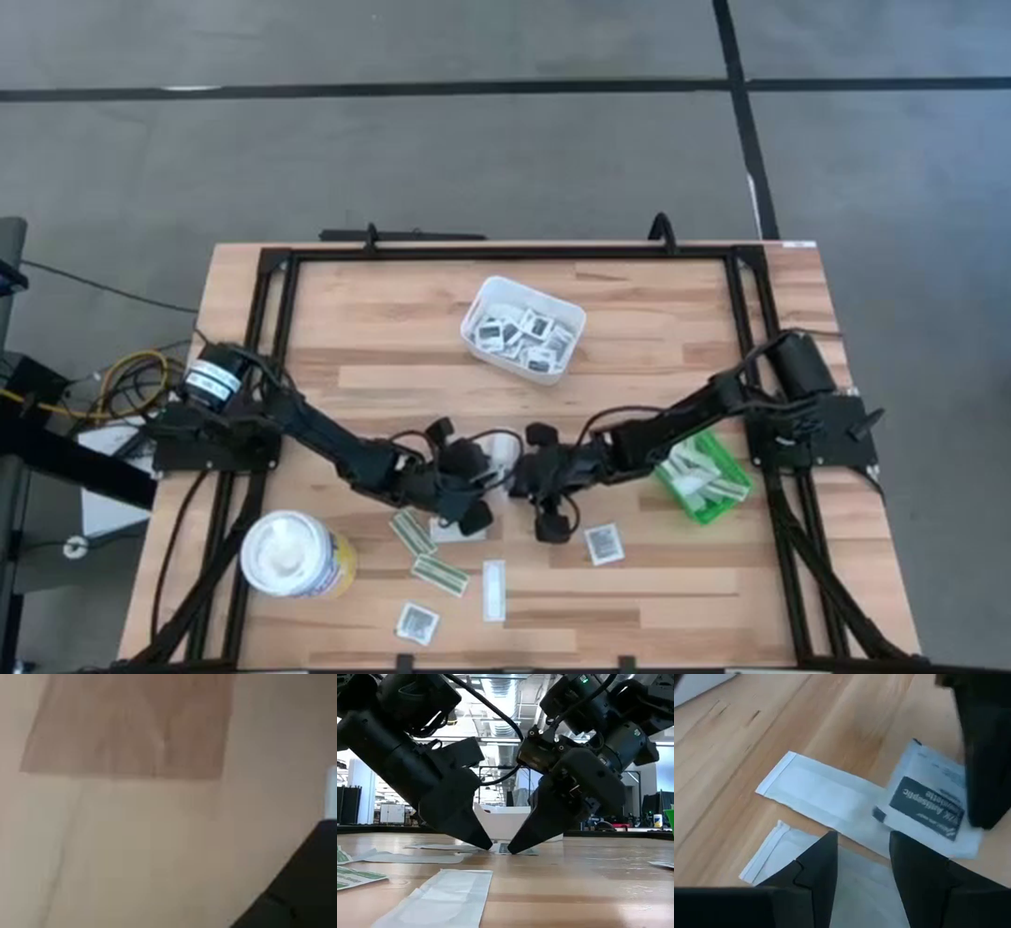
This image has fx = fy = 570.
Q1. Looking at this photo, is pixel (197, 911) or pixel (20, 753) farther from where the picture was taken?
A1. pixel (20, 753)

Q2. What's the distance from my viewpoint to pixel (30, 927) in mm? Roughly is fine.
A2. 122

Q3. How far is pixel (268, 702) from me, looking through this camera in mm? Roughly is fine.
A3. 124

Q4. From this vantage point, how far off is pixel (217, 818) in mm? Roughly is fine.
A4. 118

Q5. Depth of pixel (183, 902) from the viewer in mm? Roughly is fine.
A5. 115

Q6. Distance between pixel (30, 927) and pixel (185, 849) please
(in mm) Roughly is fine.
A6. 33

